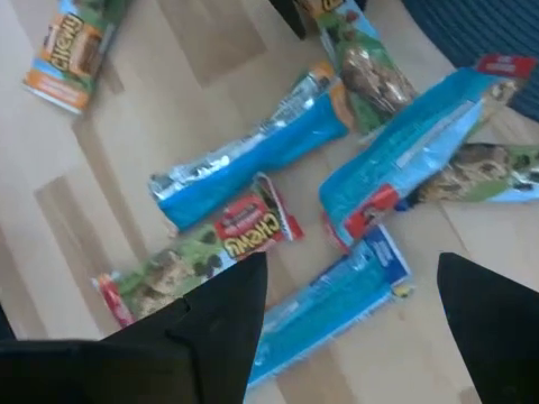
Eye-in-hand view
The gripper's remaining advance to be level with the loose Granola Bars @ (408, 146) is 7.5 centimeters.
In the wrist camera image, the vertical offset of the loose Granola Bars @ (408, 146) from the gripper's pointing line is 2.1 centimeters up.
Compared with the fingertips, the loose Granola Bars @ (408, 146) sits off to the side by 3.2 centimeters to the right.
